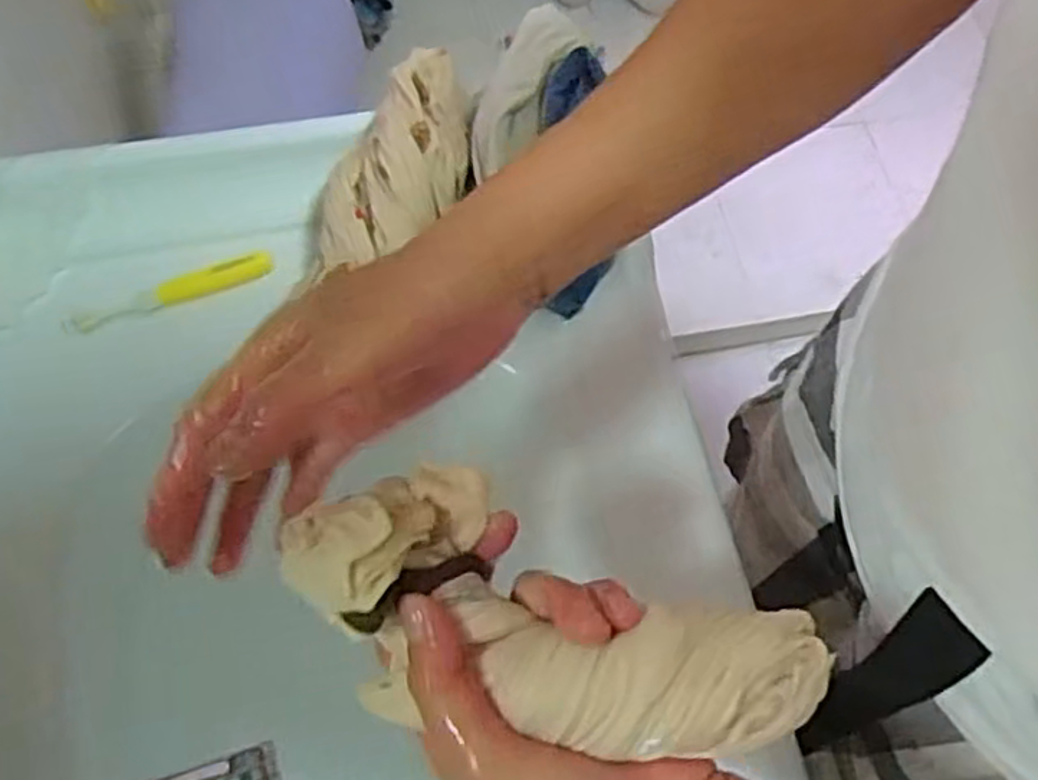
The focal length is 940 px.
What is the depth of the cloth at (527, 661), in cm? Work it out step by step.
Edges: (283, 525), (781, 739)
Actual span across the line of sight: about 18.4 cm
Apparent span = sqrt((781 - 283)^2 + (739 - 525)^2) = 542 px
Distance from the camera = focal length * actual span / apparent span = 940 * 18.4 / 542 = 31.9 cm
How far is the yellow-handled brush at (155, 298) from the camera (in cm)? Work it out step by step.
Edges: (64, 327), (272, 260)
Actual span across the line of sight: about 13.2 cm
Apparent span = sqrt((272 - 64)^2 + (327 - 260)^2) = 219 px
Distance from the camera = focal length * actual span / apparent span = 940 * 13.2 / 219 = 56.7 cm
